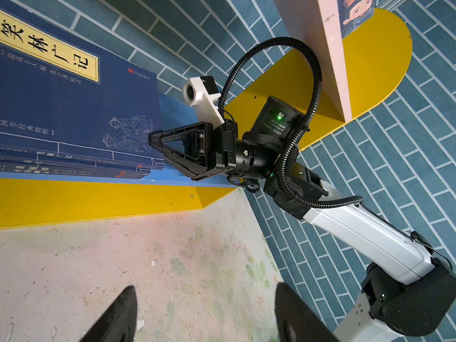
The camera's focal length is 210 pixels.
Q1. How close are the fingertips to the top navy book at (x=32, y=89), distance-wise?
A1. About 21.1 centimeters

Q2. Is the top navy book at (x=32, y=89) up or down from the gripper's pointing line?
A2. Up

